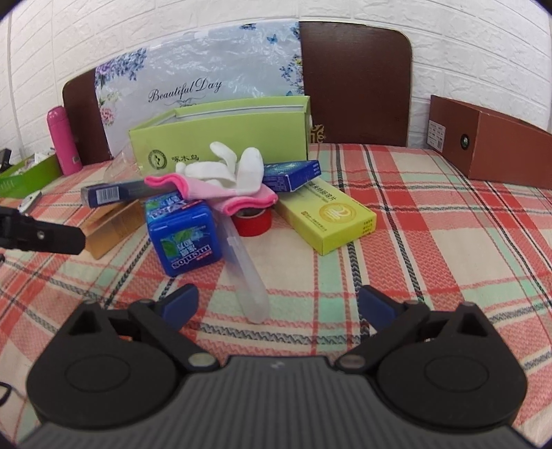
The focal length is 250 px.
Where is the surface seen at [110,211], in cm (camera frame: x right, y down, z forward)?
(-19.3, -1.4, 25.3)

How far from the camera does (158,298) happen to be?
0.186 metres

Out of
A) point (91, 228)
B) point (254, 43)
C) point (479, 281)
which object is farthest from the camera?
point (254, 43)

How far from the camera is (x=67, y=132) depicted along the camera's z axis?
18.81 inches

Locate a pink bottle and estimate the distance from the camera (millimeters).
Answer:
(63, 141), 476 millimeters

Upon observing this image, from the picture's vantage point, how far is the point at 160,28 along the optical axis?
390 mm

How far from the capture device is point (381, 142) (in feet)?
1.519

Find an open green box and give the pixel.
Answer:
[224,134]

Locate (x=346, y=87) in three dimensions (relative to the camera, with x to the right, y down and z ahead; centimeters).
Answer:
(13.0, -25.2, 41.6)

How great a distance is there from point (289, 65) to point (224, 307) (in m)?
0.422

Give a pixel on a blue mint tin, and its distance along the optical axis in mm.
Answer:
(183,238), 194 mm

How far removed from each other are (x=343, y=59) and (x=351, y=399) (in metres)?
0.493

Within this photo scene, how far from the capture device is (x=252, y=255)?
22.8 cm

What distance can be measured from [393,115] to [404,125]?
1.25 inches

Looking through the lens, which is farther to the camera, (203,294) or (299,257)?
(299,257)

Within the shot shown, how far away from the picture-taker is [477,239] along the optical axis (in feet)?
0.708

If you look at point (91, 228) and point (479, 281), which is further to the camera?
point (91, 228)

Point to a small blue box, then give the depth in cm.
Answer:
(291, 174), 25.0 cm

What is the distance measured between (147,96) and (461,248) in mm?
609

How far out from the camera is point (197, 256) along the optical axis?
20.9 cm

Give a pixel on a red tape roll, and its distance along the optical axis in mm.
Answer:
[252,221], 247 mm

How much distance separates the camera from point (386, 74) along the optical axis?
0.389m

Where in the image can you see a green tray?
[27,172]
